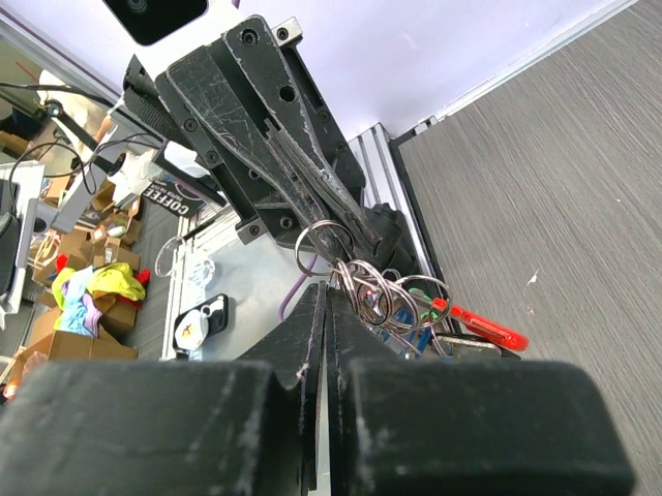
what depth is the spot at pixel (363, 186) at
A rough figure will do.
Maybe 22 centimetres.
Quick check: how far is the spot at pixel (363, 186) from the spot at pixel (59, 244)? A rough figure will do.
It comes to 348 centimetres.
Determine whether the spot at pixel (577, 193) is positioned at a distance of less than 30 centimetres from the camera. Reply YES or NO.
NO
